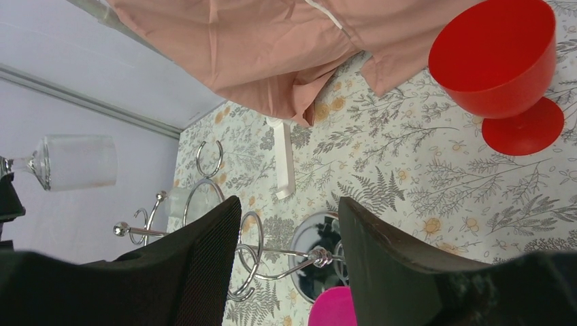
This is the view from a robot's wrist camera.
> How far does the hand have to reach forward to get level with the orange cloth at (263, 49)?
About 0.330 metres
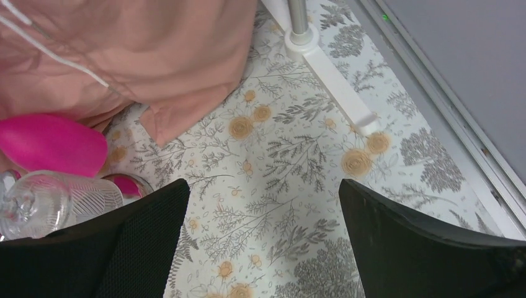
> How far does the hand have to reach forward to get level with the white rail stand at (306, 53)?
About 0.299 metres
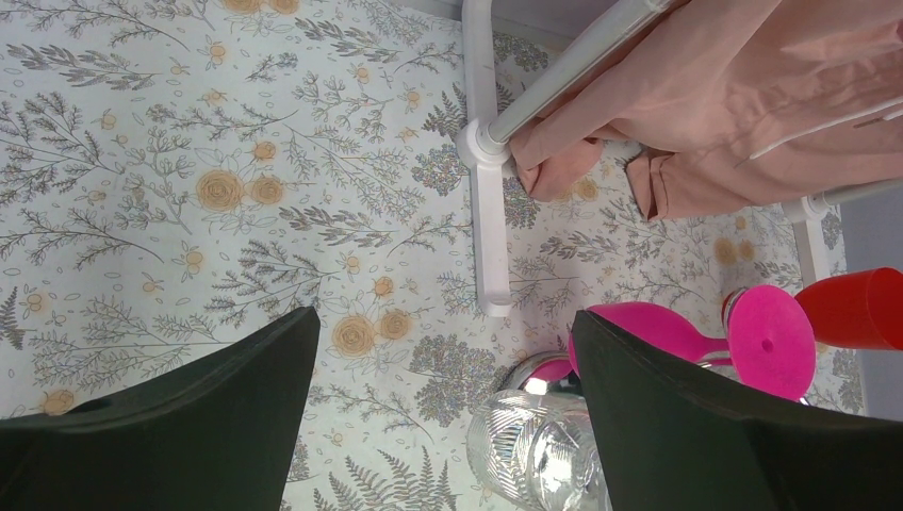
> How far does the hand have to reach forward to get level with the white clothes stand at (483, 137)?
About 0.322 metres
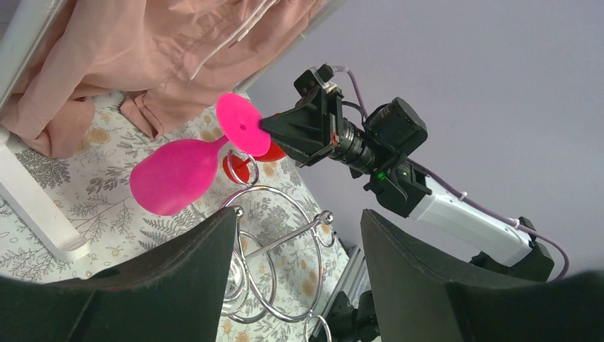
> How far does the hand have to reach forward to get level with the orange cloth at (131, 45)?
About 0.222 metres
